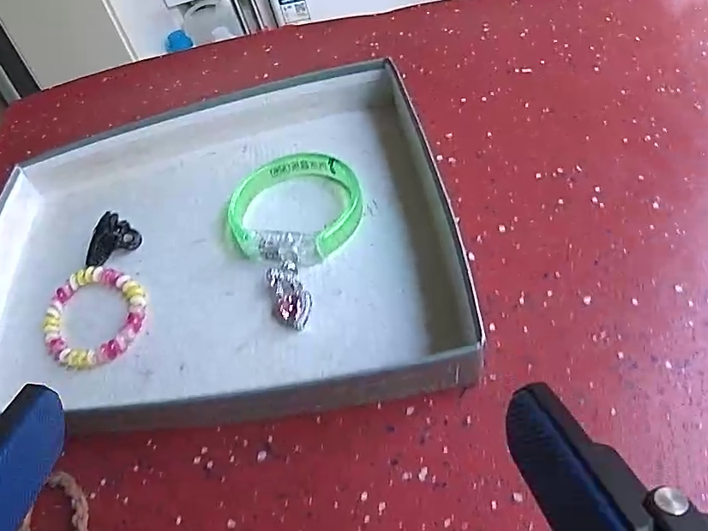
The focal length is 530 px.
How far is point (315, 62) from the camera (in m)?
0.41
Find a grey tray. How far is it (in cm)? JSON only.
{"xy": [394, 325], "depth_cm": 23.9}
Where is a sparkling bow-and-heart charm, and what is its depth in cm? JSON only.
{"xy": [290, 298], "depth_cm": 25.4}
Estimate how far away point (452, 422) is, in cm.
20.6
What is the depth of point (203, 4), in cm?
127.2
